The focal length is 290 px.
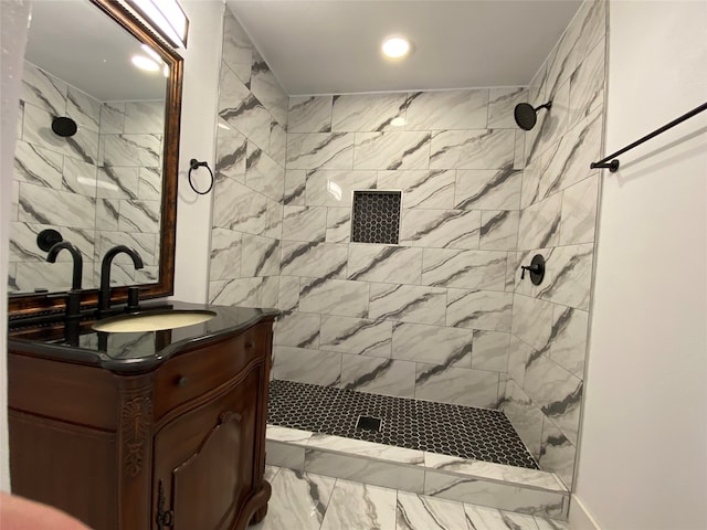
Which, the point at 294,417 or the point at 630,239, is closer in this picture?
the point at 630,239

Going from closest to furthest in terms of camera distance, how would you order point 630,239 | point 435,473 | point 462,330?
point 630,239 → point 435,473 → point 462,330

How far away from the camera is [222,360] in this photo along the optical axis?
0.84 m

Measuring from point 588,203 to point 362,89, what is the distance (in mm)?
1732

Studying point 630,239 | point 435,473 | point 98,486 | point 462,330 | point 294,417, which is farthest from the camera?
point 462,330

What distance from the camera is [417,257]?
220cm

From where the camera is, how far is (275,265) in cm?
233

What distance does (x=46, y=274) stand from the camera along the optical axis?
2.78ft

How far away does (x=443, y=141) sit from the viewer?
216cm

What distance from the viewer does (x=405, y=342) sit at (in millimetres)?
2219

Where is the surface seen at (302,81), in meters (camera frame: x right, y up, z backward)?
(-0.39, 1.39, -2.16)

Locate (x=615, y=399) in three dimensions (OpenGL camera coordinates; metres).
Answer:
(0.97, -0.49, -1.05)

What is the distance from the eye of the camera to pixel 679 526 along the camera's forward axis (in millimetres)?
783

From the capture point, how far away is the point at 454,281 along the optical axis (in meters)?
2.15

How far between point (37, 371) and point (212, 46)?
5.16 ft

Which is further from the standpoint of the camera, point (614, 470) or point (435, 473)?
point (435, 473)

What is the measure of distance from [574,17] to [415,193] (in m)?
1.22

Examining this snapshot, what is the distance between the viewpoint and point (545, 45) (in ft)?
5.53

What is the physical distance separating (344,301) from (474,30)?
1.91m

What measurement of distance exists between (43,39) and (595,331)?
84.8 inches

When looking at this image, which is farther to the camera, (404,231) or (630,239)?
(404,231)

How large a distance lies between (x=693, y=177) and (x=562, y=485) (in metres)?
1.38

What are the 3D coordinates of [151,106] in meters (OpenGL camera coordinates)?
(-0.82, 0.64, -1.16)
